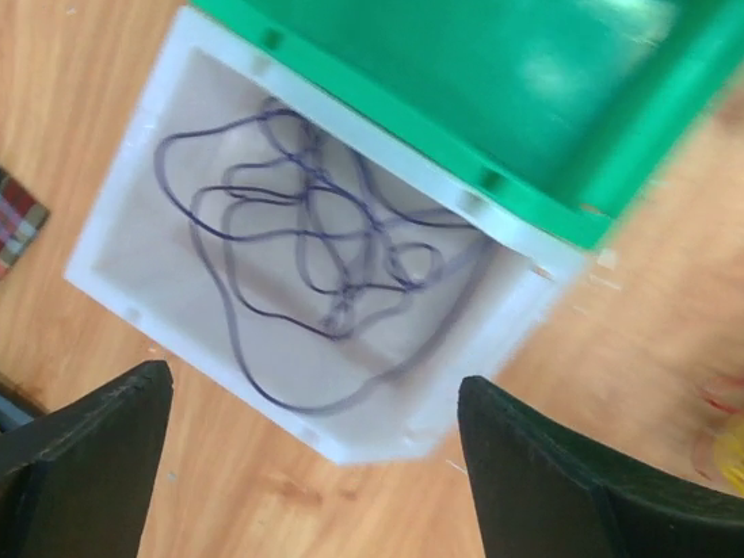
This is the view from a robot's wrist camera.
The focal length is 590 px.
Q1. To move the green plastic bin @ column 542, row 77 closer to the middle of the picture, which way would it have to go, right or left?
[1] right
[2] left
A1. 2

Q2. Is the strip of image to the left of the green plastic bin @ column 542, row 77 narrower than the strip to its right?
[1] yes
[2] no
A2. 2

